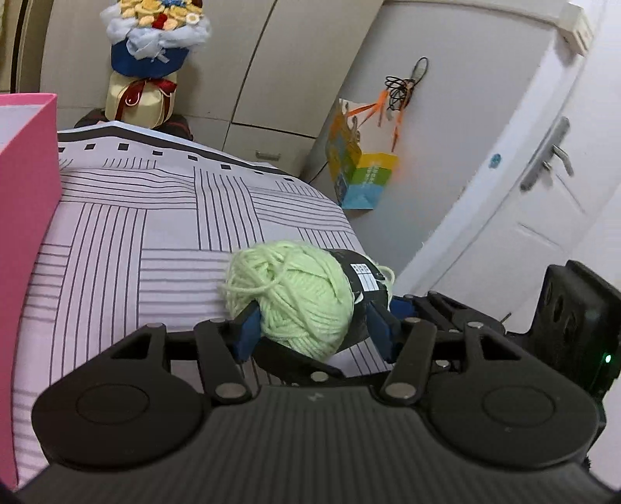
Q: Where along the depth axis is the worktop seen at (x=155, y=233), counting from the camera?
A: About 255 millimeters
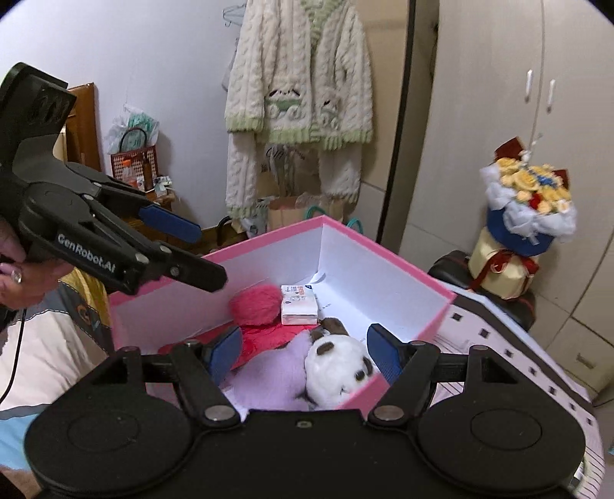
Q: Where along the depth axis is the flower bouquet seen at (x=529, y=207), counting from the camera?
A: About 466 millimeters
